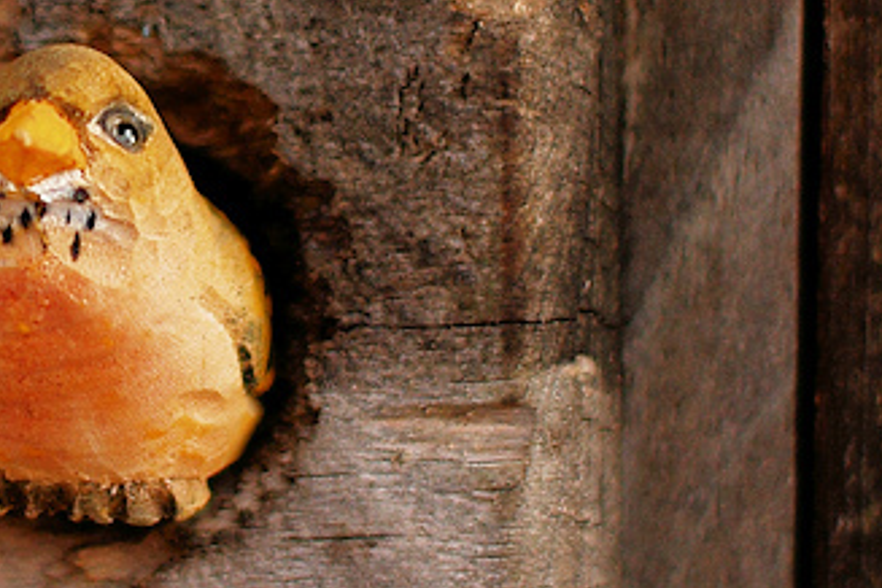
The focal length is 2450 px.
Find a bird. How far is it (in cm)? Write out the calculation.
Location: (82, 308)
Opposite edges: (44, 49), (114, 519)
Span in the image = √((114 - 44)² + (519 - 49)²) = 475 px
Actual span ≈ 4.7 cm
Depth = focal length × actual span / span in the image = 2450 × 4.7 / 475 = 24.2 cm
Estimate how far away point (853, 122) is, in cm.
26.2
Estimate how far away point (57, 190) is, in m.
0.235
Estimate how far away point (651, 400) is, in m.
0.267
